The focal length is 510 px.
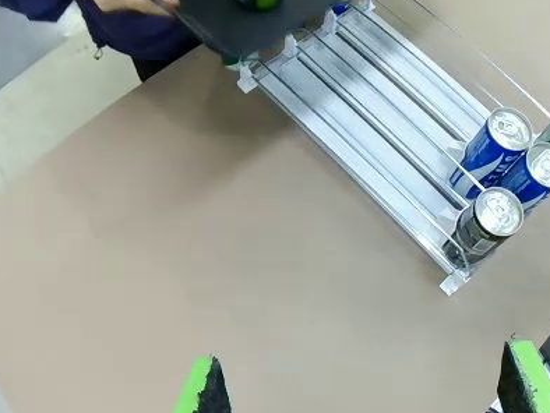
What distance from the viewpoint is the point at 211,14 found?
1.533 ft

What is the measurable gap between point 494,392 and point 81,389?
1.545 feet

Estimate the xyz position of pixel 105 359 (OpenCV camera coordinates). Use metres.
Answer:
(-0.193, 0.169, 0.531)

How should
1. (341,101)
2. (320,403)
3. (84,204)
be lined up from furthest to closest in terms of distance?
(341,101)
(84,204)
(320,403)

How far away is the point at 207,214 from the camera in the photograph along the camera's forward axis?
1.945 ft

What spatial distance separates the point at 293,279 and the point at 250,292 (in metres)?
0.051

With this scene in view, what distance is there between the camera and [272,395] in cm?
51.9

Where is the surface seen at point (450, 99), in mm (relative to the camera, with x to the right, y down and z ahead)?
(236, -147, 650)

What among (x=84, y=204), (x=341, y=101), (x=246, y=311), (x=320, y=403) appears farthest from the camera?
(x=341, y=101)

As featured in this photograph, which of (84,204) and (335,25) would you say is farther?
(335,25)

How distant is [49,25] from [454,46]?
5.708 feet

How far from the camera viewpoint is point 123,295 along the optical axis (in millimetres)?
558

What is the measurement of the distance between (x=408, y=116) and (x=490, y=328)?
0.290 metres

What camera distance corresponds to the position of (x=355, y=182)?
608 millimetres

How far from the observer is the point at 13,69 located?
1.772 metres

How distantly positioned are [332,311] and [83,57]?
1620mm

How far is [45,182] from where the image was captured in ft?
1.997

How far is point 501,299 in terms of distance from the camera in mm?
555

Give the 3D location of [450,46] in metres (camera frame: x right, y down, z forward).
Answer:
(0.254, -0.239, 0.691)

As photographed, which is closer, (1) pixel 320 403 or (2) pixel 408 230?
(1) pixel 320 403

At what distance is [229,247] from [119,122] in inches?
8.94

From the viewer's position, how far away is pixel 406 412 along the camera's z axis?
1.671ft

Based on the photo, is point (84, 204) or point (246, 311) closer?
point (246, 311)
